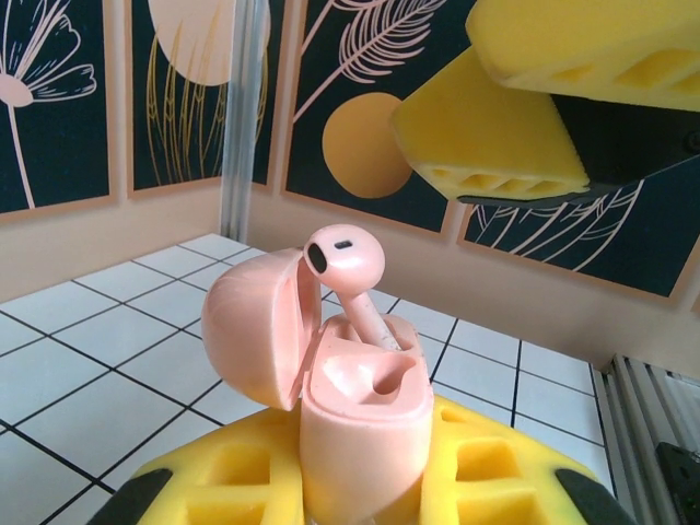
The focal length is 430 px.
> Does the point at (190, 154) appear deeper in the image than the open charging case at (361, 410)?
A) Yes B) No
A)
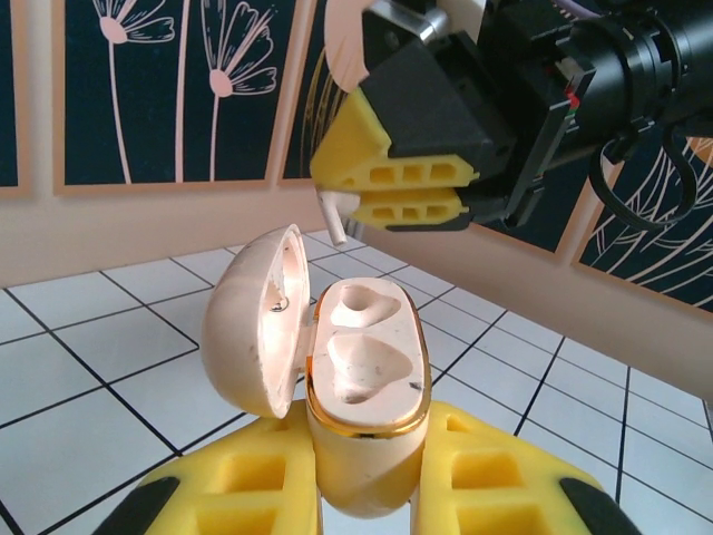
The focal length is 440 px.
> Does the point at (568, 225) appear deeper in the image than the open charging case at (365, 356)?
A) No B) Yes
B)
